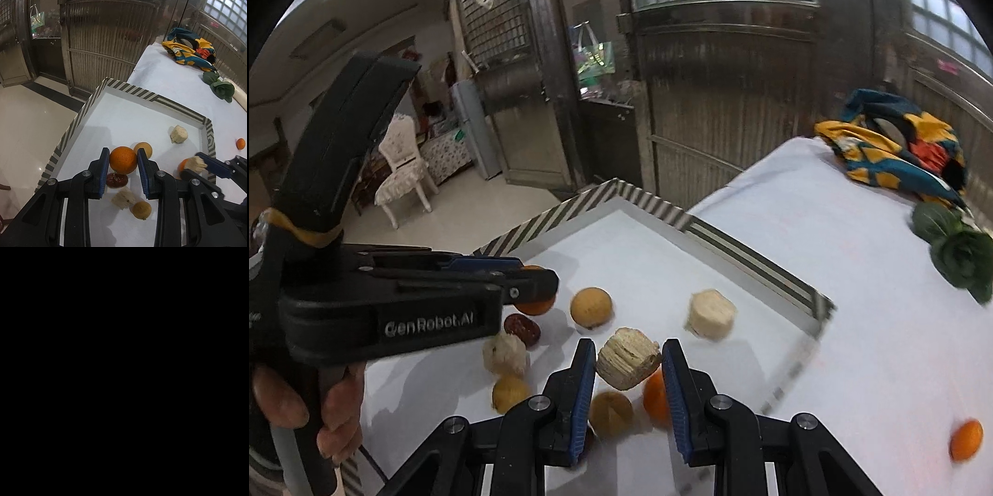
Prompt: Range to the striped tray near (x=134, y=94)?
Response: Approx. 20.8 cm.

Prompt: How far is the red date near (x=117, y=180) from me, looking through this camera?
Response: Approx. 12.8 cm.

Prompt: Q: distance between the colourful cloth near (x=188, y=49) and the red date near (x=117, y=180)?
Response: Approx. 51.7 cm.

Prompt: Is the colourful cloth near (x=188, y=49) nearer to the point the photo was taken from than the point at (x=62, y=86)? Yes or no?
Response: Yes.

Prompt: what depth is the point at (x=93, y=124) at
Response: Approx. 18.1 cm.

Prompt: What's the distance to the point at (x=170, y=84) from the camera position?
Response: Approx. 28.4 cm.

